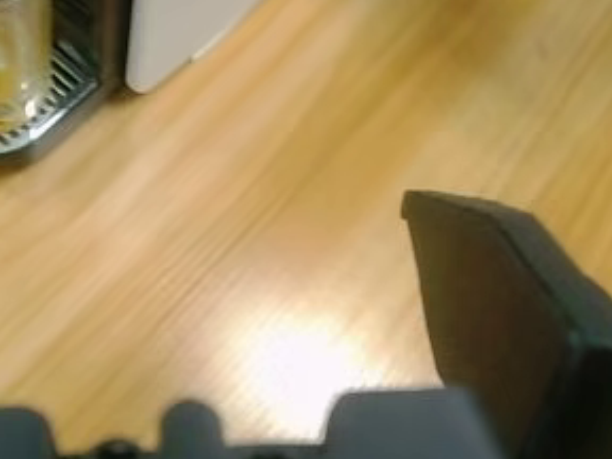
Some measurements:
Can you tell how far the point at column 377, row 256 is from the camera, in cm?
About 34 centimeters.
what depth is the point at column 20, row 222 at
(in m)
About 0.28 meters.
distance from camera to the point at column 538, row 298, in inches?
About 4 inches.
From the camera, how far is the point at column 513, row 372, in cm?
About 9 centimeters.
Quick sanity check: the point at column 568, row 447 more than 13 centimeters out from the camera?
No.
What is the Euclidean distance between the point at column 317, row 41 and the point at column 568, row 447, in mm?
About 330 millimeters.
